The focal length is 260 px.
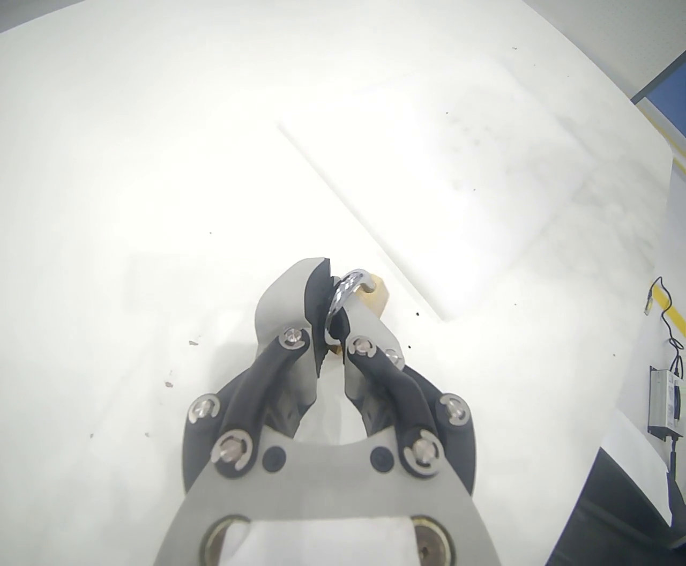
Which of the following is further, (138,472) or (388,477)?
(138,472)

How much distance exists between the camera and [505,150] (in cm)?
24.5

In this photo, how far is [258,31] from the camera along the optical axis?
23.3cm

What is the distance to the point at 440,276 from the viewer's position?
186 mm

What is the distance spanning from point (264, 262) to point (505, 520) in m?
0.222

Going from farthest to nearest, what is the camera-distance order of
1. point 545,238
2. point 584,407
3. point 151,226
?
1. point 545,238
2. point 584,407
3. point 151,226

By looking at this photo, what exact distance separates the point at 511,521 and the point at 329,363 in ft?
0.497

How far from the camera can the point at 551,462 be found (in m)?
0.163

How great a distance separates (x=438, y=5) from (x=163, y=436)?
0.561 metres

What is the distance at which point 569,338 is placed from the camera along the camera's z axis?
196 mm

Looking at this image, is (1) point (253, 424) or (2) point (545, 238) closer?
(1) point (253, 424)

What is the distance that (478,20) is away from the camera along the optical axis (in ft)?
1.115

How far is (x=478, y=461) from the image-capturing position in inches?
6.05

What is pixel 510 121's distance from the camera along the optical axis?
26.4cm

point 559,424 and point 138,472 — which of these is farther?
point 559,424

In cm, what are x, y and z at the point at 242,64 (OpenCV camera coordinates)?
(-8.0, -19.1, 21.4)

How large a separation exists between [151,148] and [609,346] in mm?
396

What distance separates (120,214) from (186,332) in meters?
0.088

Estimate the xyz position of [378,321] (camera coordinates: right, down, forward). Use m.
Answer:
(0.018, 0.016, 0.105)

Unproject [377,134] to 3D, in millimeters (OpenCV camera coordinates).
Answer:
(38, -127, 217)

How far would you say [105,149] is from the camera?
0.166m

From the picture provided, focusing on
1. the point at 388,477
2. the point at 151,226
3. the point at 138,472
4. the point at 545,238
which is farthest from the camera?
the point at 545,238

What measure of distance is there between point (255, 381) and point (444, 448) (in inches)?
2.18
